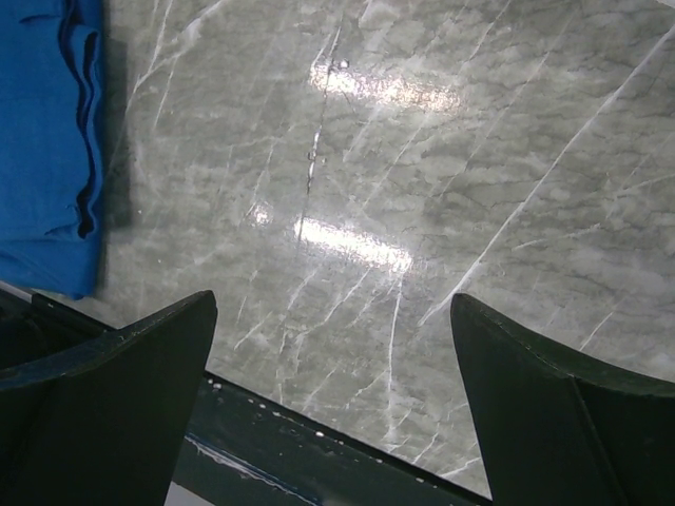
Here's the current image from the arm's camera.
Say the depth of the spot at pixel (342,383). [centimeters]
about 30.4 cm
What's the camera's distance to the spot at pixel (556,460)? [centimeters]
about 7.5 cm
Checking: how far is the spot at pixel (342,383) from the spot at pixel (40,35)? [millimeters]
about 343 mm
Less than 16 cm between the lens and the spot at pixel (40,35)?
no
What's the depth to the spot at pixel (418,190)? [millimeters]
about 258 mm
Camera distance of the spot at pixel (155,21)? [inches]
about 12.1 in
